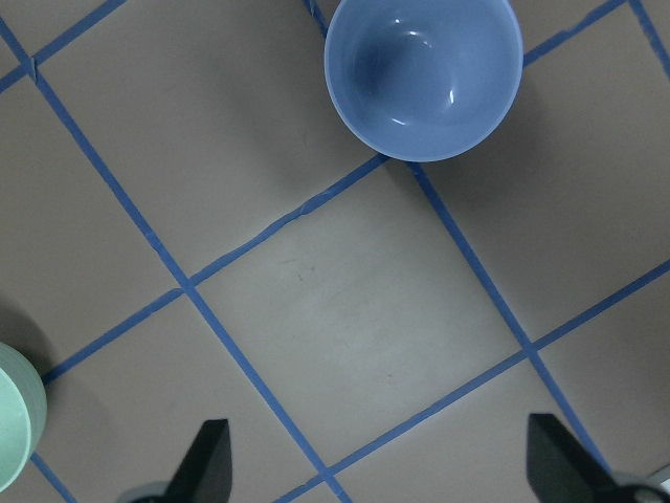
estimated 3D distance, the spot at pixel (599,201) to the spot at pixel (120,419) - 50.8 cm
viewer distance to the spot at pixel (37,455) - 48.7 cm
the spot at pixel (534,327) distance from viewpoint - 47.3 cm
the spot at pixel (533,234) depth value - 45.8 cm
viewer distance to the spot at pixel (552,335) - 47.5 cm
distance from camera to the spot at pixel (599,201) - 45.4 cm
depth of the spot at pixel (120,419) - 48.2 cm
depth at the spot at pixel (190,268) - 45.9 cm
